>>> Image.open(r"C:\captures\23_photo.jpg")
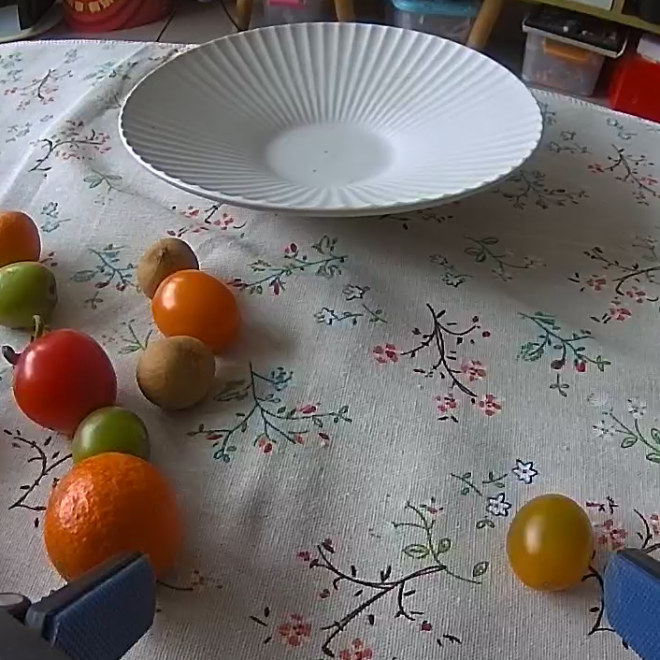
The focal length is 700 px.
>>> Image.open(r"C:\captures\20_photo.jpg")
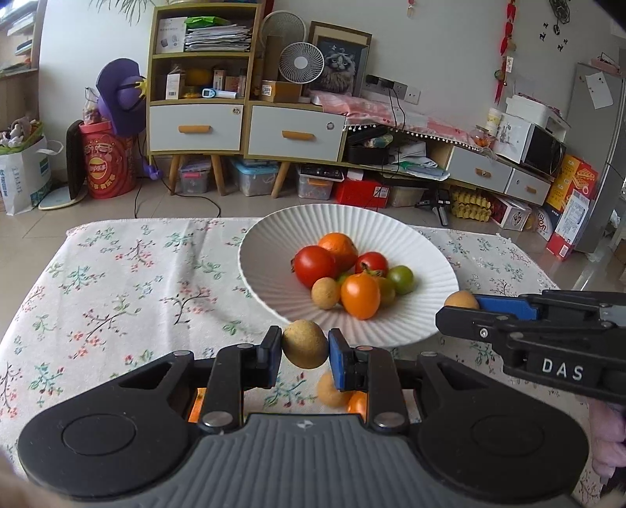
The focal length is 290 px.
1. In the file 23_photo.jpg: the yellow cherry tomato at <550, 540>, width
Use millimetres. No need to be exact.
28 mm.
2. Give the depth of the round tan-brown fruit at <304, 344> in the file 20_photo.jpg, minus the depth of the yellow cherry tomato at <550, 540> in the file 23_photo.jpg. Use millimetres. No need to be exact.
-70 mm.
